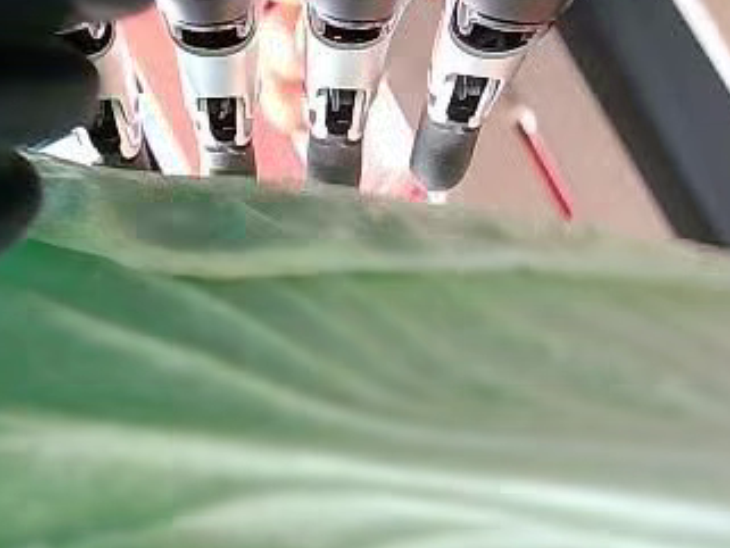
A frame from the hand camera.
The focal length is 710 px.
Depth-wise, how much farther is pixel (646,176) than pixel (335,244) (millimeters)? Leave out the unit.
384

Looking at this photo, what's the depth of pixel (312,223) (millimeters)? Leave out the unit.
126

Depth of pixel (198,289) from the viewer (millimeters)? Leave out the unit.
111

Work out how far pixel (255,533) is from the camera's viewpoint. [millimeters] Leave out the unit.
99

Work out how far pixel (510,380) is from the camera's viewpoint. [millimeters] Leave out the unit.
121

Could you tell me how far apart pixel (405,385) and pixel (646,176) really are (millimeters)? Leave out the unit.
437

